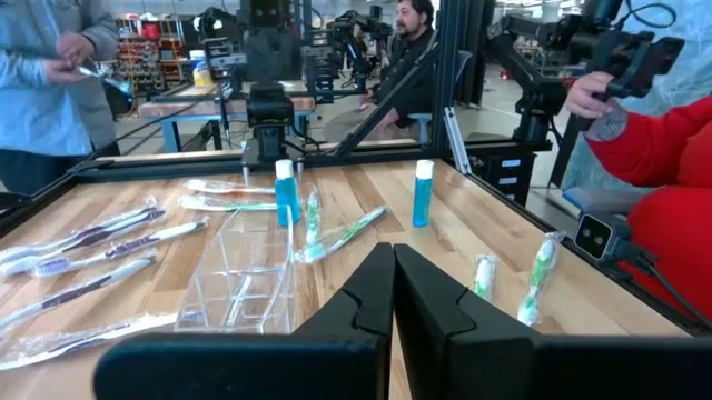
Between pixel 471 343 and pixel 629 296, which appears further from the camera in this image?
pixel 629 296

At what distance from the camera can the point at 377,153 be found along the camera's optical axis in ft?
2.843

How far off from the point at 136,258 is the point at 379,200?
15.39 inches

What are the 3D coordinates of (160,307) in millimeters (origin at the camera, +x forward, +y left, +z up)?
(396, 219, -115)

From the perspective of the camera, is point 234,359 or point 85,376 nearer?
point 234,359

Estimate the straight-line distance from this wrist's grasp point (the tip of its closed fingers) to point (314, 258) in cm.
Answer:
38.0

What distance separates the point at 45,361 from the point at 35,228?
36.0cm

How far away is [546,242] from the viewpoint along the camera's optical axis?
18.54 inches

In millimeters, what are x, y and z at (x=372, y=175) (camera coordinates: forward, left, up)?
(779, -29, 61)

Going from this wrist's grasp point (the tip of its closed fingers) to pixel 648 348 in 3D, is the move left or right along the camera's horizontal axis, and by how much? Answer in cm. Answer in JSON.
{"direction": "right", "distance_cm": 1.8}

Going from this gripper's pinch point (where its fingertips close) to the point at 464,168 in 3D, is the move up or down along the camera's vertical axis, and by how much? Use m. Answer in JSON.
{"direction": "up", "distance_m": 0.098}

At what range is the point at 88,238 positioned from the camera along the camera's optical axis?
0.527m

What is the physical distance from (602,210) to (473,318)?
623mm

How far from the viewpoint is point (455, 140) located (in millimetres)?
840

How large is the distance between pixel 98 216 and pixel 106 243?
0.116 m

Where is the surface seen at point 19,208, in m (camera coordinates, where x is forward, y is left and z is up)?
(0.596, 0.567, -0.009)

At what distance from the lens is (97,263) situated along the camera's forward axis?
0.477 m

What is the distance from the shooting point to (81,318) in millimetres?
379

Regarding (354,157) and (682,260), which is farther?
(354,157)

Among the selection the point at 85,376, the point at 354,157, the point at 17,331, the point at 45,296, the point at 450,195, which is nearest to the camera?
the point at 85,376

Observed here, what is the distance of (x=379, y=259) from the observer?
0.307 ft

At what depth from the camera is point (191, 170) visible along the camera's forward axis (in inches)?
30.87

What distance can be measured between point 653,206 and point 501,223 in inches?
8.01

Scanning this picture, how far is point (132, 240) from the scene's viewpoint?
1.685 feet

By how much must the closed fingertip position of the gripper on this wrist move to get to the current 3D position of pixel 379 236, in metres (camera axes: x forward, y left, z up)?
(0.430, -0.022, -0.030)

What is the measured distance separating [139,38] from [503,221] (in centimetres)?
382.9

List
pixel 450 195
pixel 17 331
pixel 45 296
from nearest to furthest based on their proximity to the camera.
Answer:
pixel 17 331
pixel 45 296
pixel 450 195
